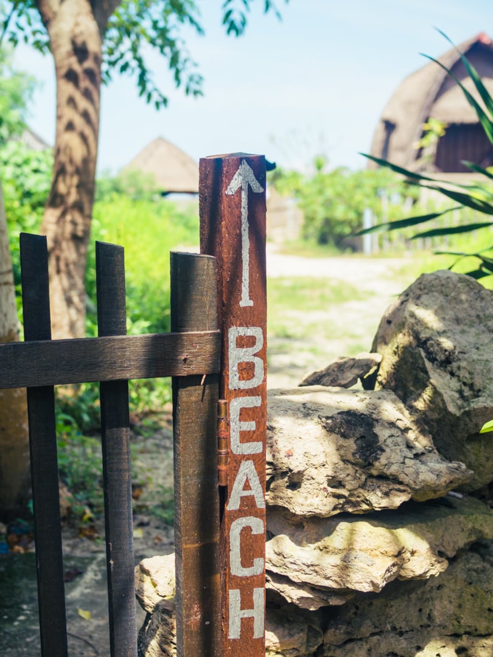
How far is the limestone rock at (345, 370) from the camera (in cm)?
273.8
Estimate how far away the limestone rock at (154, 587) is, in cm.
225.0
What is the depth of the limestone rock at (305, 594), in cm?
209.2
